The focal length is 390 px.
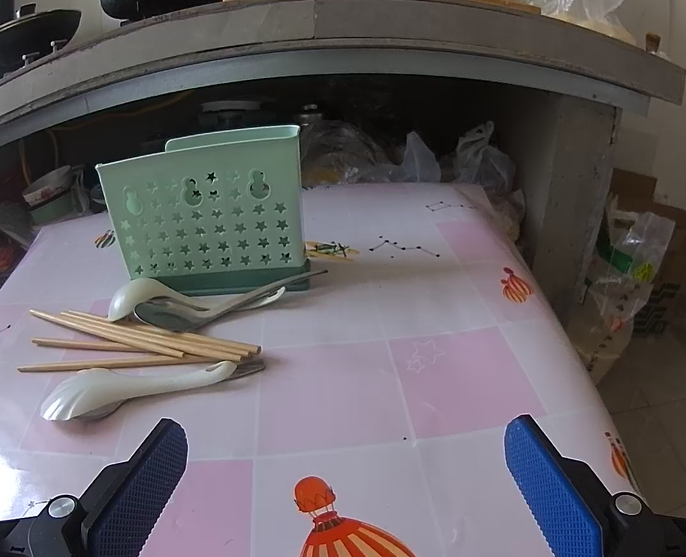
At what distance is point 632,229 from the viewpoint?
2.065 ft

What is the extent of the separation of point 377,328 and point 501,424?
0.413 feet

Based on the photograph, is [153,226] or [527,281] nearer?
[153,226]

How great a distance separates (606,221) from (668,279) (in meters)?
0.444

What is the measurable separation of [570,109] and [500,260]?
33.4cm

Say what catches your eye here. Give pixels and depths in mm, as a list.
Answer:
- metal spoon [201, 318]: 317 mm
- white scalloped spoon [114, 391]: 235 mm

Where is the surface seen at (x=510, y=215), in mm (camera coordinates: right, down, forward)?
(298, -117, 653)

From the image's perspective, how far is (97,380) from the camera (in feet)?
0.783

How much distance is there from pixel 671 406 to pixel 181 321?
115.2 cm

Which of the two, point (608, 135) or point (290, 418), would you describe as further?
point (608, 135)

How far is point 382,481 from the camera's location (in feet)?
0.635

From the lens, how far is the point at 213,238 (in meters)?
0.329

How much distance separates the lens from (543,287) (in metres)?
0.673

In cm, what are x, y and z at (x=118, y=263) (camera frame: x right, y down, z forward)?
(-27.0, -2.3, 42.0)

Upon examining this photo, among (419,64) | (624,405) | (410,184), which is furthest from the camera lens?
(624,405)

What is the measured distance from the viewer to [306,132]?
0.644 m

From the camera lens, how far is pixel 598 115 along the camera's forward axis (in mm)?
502

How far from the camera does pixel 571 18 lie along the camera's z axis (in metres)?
0.419
